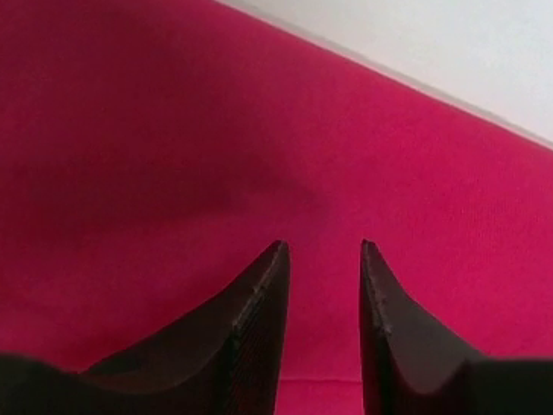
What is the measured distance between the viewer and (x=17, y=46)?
0.405ft

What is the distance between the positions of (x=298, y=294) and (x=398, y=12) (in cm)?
8.9

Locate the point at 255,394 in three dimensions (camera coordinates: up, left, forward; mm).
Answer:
(-32, 3, 105)

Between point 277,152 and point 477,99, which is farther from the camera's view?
point 477,99

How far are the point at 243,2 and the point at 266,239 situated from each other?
66 millimetres

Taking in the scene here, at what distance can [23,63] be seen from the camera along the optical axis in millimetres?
126

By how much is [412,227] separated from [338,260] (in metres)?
0.029

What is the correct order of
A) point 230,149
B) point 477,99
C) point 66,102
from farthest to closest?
1. point 477,99
2. point 230,149
3. point 66,102

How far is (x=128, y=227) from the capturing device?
15.4 centimetres

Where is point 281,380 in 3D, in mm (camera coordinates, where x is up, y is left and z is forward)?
(-55, -2, 194)

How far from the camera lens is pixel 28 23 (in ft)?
0.402

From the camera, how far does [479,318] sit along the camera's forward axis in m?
0.239

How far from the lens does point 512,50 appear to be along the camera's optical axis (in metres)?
0.190

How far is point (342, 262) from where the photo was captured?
189mm

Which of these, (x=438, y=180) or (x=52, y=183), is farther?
(x=438, y=180)

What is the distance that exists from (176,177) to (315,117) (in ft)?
0.132

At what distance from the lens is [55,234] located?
0.478ft

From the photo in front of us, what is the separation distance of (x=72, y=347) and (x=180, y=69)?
0.076 metres

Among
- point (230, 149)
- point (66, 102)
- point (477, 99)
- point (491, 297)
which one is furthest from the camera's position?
point (491, 297)

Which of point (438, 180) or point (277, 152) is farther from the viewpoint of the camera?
point (438, 180)

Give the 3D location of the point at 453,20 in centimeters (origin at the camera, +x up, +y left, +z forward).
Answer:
(5.6, -5.3, 17.3)

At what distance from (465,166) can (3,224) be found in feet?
0.456

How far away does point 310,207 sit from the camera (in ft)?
0.577
